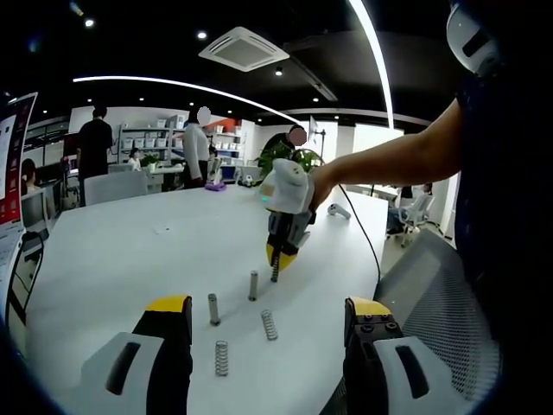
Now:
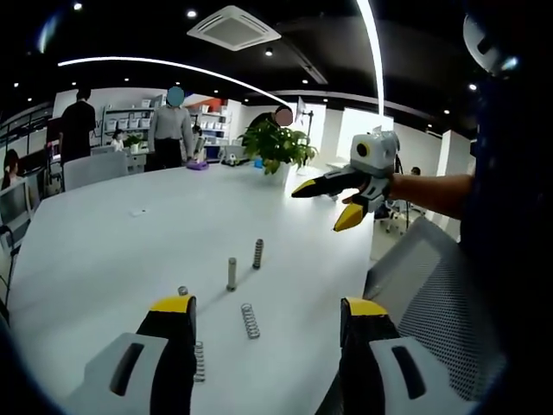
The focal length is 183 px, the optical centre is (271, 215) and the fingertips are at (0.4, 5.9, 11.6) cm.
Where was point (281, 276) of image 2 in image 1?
[297, 287]
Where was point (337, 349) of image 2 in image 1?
[343, 349]
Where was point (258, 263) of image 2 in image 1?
[276, 277]
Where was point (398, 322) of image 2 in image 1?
[402, 325]
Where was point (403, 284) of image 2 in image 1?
[407, 292]
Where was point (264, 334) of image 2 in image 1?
[282, 336]
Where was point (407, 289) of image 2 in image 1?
[410, 296]
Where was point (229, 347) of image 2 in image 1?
[250, 348]
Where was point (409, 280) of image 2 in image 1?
[412, 288]
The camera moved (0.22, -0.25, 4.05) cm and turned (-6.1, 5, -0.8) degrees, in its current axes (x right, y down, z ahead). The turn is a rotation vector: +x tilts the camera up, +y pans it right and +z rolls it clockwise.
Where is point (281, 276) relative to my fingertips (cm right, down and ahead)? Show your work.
Match in image 1: (297, 287)
Lens distortion: too large to triangulate
Depth: about 31.9 cm
Right of the camera: about 1.7 cm
Down from the camera: about 11.1 cm
From the fingertips = (right, down, depth) - fingertips = (1.7, 11.1, 31.9) - (0.4, 5.9, 11.6) = (1.3, 5.2, 20.3) cm
Between the fingers? no
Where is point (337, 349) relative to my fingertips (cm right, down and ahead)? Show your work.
Match in image 1: (343, 349)
Lens distortion: too large to triangulate
Depth: about 18.2 cm
Right of the camera: about 8.7 cm
Down from the camera: about 17.8 cm
From the fingertips = (right, down, depth) - fingertips = (8.7, 17.8, 18.2) - (0.4, 5.9, 11.6) = (8.3, 11.9, 6.6) cm
Between the fingers? no
